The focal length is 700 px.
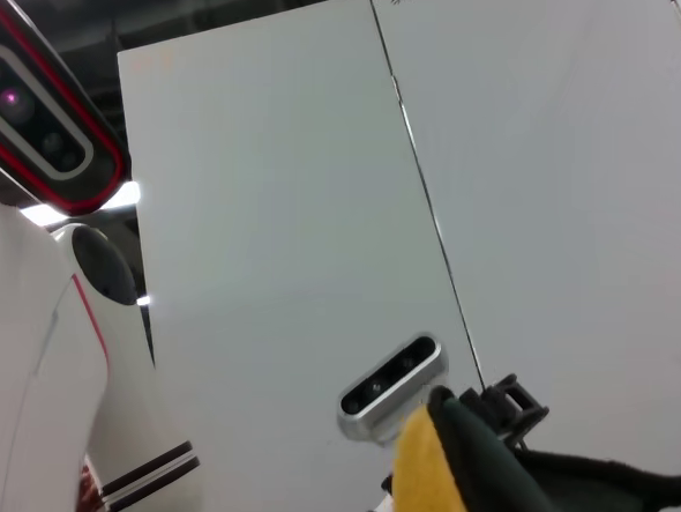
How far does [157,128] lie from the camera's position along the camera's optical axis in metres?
1.02

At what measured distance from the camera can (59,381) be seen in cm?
36.4

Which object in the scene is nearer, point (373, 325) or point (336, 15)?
point (373, 325)

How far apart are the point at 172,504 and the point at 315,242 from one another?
18.86 inches

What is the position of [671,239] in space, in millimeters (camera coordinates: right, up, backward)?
(397, 19, -849)

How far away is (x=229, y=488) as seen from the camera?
81.3 cm

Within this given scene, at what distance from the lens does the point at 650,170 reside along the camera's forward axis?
2.910ft

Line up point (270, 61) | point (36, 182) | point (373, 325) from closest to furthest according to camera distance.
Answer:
point (36, 182) < point (373, 325) < point (270, 61)

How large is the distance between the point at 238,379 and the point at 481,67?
54.0 centimetres

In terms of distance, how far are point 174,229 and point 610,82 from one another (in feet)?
2.02

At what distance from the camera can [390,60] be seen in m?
1.01

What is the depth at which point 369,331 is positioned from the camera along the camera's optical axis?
865 millimetres

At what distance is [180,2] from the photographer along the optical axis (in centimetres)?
266.1

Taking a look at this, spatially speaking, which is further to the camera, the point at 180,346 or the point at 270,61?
the point at 270,61

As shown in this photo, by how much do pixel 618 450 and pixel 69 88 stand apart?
69.3cm

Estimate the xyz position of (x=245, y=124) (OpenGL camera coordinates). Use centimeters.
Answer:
(-13.7, 18.9, -100.2)

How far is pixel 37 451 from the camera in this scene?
0.33m

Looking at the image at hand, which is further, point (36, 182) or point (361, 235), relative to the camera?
point (361, 235)

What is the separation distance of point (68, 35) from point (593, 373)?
2.45 meters

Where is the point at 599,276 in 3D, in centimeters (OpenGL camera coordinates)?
(31.2, -2.5, -84.8)

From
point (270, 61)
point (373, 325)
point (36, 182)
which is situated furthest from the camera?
point (270, 61)

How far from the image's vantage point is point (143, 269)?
0.96 m

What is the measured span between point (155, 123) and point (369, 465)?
573 mm
